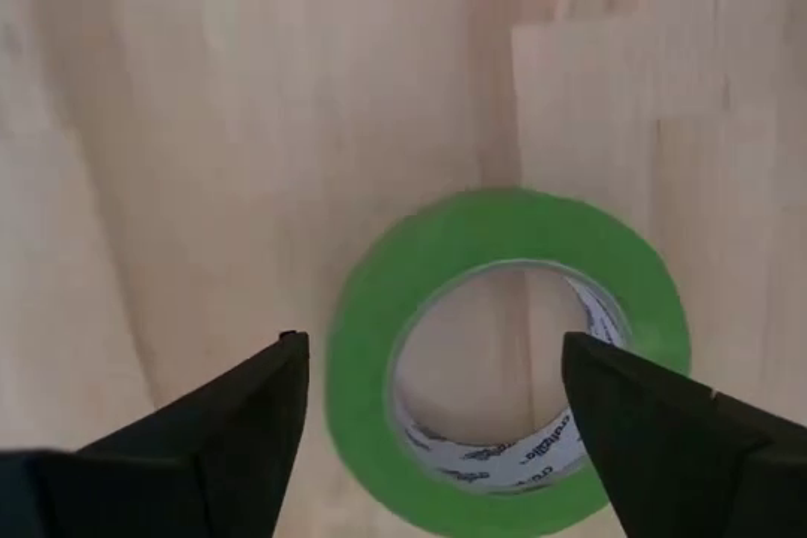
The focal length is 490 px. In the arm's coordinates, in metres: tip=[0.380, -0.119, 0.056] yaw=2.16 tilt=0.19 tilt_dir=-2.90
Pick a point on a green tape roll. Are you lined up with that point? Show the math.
Green tape roll: pixel (490, 226)
Where the gripper would land: (422, 316)
Offset right in the picture ~ 0.019 m
Offset up in the picture ~ 0.027 m
Picture right, in the arm's axes = (cos(yaw), sin(yaw)) = (cos(2.16), sin(2.16)) = (-0.556, 0.831)
Picture up, in the arm's axes = (-sin(yaw), cos(yaw)) = (-0.831, -0.556)
Move = offset right * picture right + offset up * picture up = 0.019 * (-0.556, 0.831) + 0.027 * (-0.831, -0.556) = (-0.033, 0.001) m
New position = tip + move = (0.380, -0.119) + (-0.033, 0.001) = (0.347, -0.118) m
Length of the move = sqrt((-0.033)**2 + 0.001**2) = 0.033 m
Lined up (within 0.02 m)? 0.033 >= 0.02, so no
